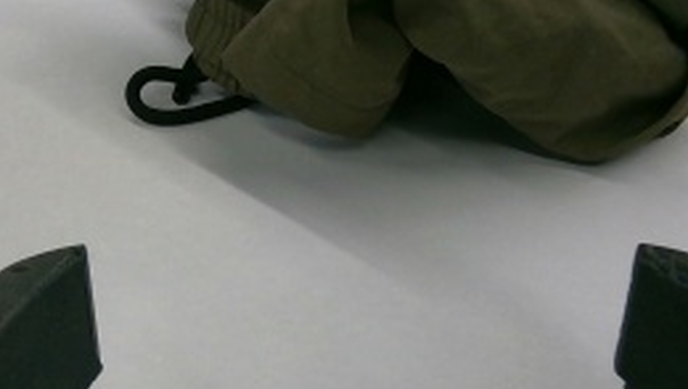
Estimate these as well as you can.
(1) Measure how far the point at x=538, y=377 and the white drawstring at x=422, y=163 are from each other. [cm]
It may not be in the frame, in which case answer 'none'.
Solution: none
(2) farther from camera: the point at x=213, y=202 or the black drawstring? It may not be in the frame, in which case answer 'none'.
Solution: Of the point at x=213, y=202 and the black drawstring, the more remote from the camera is the black drawstring.
